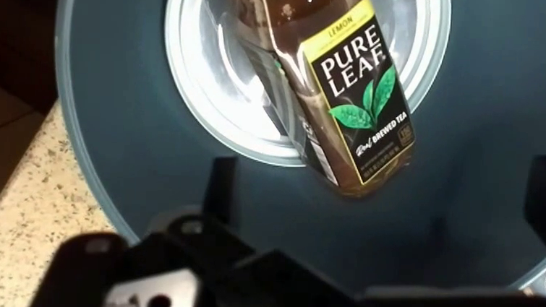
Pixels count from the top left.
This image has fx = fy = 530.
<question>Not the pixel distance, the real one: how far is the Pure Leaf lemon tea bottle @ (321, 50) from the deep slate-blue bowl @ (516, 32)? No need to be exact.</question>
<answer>14 cm.</answer>
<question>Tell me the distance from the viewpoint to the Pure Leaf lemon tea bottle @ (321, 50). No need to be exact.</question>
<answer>27 cm.</answer>
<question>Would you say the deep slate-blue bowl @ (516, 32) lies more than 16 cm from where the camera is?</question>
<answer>Yes.</answer>
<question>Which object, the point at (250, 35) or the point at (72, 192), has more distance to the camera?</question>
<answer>The point at (72, 192).</answer>
